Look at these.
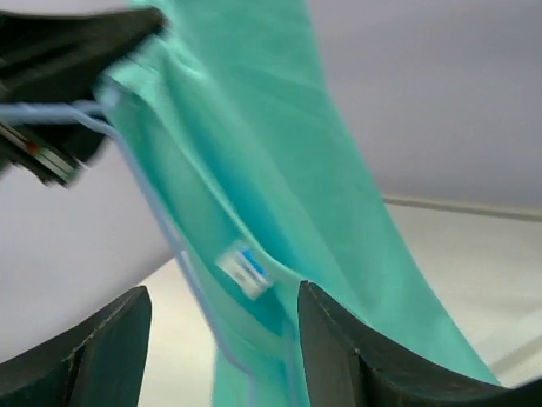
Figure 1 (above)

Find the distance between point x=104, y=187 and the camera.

Roughly 782 mm.

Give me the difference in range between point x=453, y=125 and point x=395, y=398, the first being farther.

It's 669 mm deeper.

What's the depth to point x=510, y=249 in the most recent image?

Estimated at 624 mm.

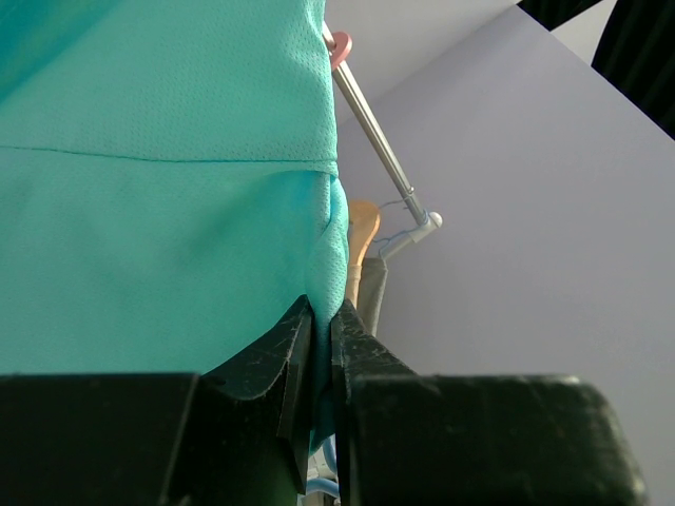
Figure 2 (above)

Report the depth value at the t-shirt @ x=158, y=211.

Its depth is about 144 mm.

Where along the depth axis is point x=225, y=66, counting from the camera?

140 mm.

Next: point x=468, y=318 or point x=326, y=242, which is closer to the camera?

point x=326, y=242

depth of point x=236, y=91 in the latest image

Around 140 mm.

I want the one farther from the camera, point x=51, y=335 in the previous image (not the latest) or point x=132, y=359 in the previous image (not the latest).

Point x=51, y=335 in the previous image (not the latest) lies farther out.

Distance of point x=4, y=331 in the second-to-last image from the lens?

690 mm.

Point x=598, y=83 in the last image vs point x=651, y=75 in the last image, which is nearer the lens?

Point x=598, y=83 in the last image is in front.

